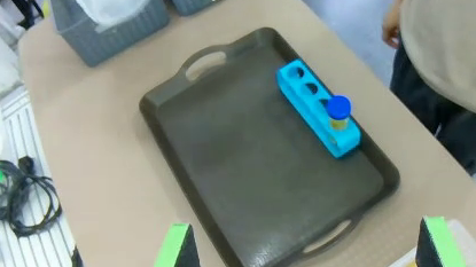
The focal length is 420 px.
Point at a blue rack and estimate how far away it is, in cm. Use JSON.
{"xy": [306, 93], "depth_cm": 66.5}
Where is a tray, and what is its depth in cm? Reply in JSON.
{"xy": [273, 201], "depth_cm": 62.5}
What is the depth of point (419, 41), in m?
0.719
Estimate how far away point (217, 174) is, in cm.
65.3
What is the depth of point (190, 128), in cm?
69.8
